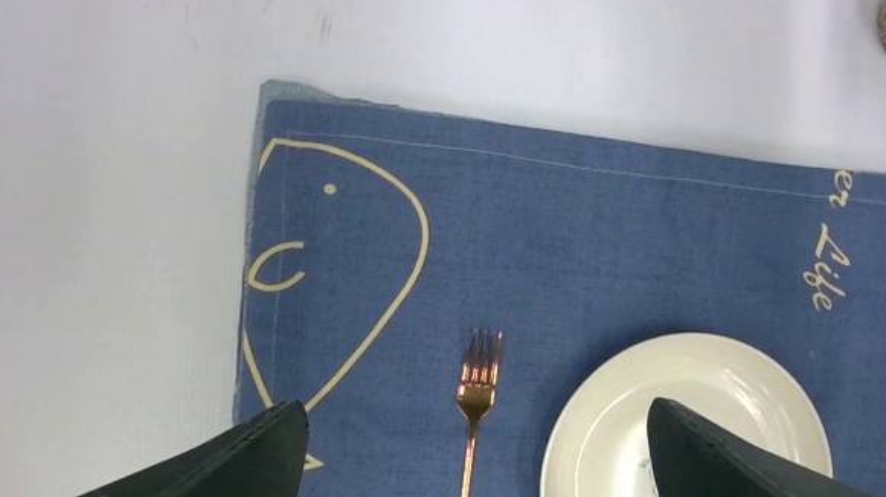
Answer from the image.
[request] lateral delta fingertips to the fork at (x=467, y=493)
Answer in m. Return JSON. Count right as positive.
[reply] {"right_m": -0.004}
[request] How far is the fork at (x=467, y=493) in front of your fingers, counting only the direction they point (m)? Return JSON.
[reply] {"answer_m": 0.089}
